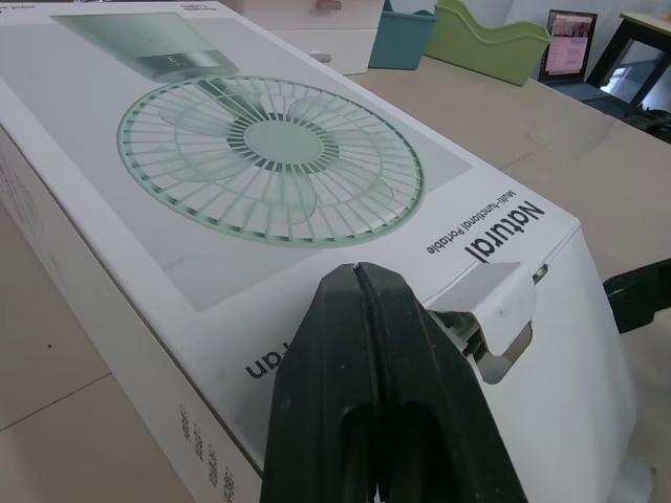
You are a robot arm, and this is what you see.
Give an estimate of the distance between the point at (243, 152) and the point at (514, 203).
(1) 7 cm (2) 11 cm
(2)
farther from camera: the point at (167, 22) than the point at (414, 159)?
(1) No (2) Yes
(2)
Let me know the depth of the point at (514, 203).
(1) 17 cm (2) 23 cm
(1)
